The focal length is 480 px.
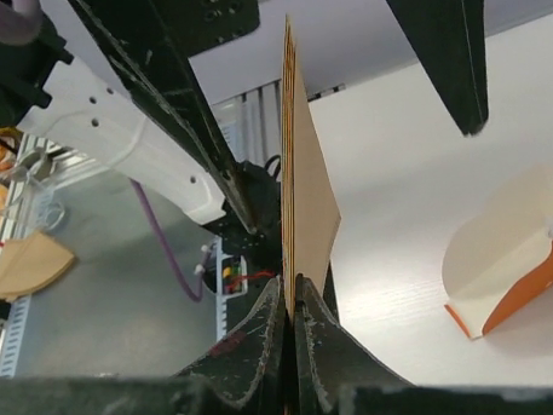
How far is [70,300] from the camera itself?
73.4 cm

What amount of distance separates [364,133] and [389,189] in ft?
0.34

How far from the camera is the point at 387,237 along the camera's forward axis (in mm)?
565

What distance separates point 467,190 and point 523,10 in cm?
33.1

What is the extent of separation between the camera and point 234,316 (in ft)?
1.95

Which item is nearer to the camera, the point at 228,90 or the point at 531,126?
the point at 531,126

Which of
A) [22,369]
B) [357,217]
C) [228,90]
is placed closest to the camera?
[357,217]

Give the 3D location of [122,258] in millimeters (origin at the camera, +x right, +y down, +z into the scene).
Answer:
(-233, 78, 734)

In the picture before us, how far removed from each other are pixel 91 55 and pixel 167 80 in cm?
65.9

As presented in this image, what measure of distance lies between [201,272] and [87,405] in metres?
0.63

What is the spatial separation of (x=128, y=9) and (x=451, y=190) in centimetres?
49.6

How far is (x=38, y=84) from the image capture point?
1.276 ft

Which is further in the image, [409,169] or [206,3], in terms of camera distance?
[409,169]

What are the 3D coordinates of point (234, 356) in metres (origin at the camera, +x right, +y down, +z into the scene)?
(-0.008, 0.027, 0.086)

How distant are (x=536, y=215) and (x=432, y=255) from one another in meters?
0.12

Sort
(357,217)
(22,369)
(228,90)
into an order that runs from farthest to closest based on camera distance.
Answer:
(228,90)
(22,369)
(357,217)

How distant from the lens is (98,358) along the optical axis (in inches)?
25.82

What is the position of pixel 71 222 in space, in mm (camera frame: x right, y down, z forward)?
(-349, 26, 830)

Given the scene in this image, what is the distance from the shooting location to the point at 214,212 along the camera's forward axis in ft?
1.62

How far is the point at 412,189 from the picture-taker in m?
0.58

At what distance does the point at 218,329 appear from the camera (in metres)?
0.60

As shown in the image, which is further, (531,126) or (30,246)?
(30,246)

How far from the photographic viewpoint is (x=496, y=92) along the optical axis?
1.971 ft
